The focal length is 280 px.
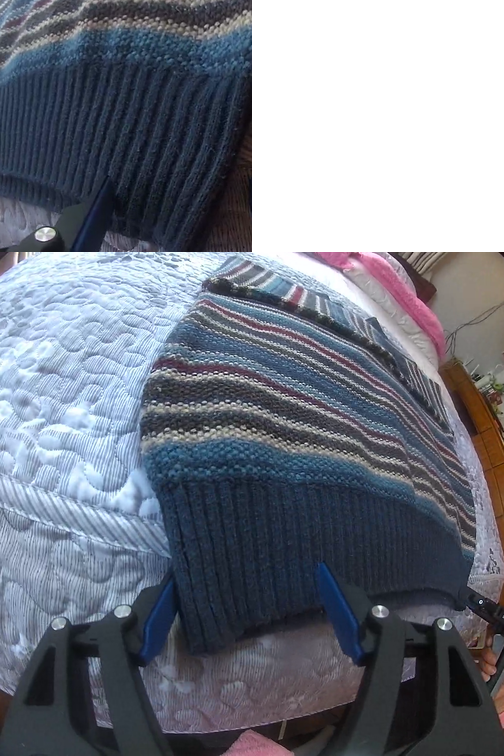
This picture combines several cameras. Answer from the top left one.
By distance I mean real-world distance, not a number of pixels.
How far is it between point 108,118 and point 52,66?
0.221ft

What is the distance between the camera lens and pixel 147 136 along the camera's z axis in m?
0.125

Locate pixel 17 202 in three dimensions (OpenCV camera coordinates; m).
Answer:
(-0.084, 0.058, 0.199)

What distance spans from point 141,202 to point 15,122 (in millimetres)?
125

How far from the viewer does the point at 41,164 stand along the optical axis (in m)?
0.172

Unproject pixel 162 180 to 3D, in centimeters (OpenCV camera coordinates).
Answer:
(1.5, 2.3, 11.5)

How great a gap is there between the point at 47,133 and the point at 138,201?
8.0 centimetres

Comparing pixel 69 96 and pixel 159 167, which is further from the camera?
pixel 69 96

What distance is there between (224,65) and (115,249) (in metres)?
0.106

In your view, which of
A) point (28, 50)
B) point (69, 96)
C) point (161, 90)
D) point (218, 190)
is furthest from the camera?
point (28, 50)

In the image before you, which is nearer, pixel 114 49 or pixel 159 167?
pixel 159 167

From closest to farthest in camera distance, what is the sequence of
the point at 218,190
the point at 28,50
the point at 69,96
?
1. the point at 218,190
2. the point at 69,96
3. the point at 28,50

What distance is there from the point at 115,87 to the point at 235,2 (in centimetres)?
7.1

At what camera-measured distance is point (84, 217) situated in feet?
0.303

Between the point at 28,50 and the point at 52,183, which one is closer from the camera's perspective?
the point at 52,183

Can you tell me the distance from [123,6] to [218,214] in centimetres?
11.9

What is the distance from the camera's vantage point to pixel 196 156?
0.107m

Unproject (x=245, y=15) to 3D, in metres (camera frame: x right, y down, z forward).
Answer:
(0.048, -0.046, 0.102)

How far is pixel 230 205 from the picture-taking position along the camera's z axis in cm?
10.9

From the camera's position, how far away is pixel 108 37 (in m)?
0.151

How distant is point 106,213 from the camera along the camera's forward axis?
10.9 centimetres

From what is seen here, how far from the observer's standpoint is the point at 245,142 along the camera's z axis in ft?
0.349

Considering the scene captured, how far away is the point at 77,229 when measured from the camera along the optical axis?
0.086 meters
